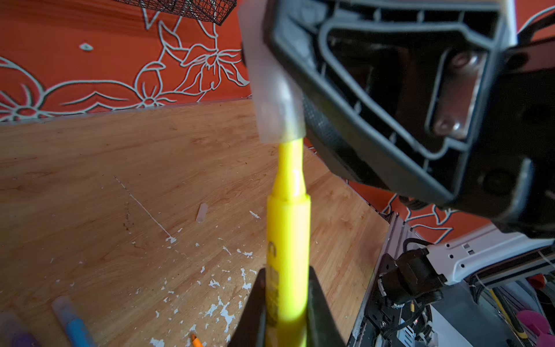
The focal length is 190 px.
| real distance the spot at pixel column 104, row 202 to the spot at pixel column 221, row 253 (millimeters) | 228 |
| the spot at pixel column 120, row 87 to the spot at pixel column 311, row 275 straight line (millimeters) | 645 |
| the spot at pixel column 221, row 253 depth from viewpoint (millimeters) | 378 |
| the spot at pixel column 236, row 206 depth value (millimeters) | 464 |
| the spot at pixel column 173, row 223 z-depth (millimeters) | 378 |
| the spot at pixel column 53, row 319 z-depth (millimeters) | 246 |
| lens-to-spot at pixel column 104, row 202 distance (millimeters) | 354 |
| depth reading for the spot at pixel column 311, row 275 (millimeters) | 86 |
